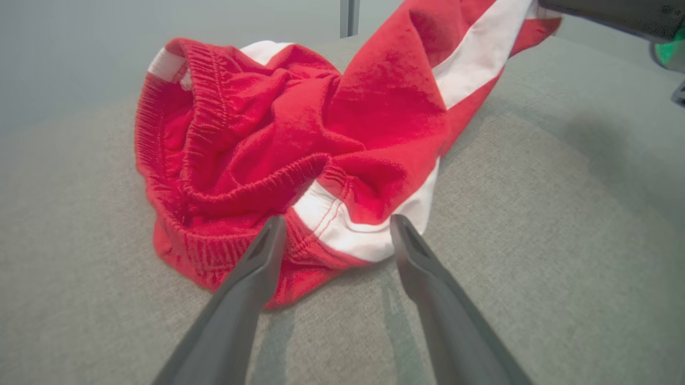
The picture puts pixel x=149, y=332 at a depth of 10.9 cm.
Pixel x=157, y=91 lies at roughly 15.5 cm from the camera.
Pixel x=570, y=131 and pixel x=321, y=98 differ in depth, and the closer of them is pixel x=321, y=98.
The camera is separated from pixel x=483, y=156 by 20.6 cm.
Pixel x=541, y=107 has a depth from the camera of 27.5 cm.
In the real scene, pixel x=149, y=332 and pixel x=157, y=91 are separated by 13.5 cm, point to point.
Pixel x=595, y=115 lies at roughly 27.9 cm from the camera.
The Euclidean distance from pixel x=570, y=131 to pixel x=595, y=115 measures 7.1 cm.
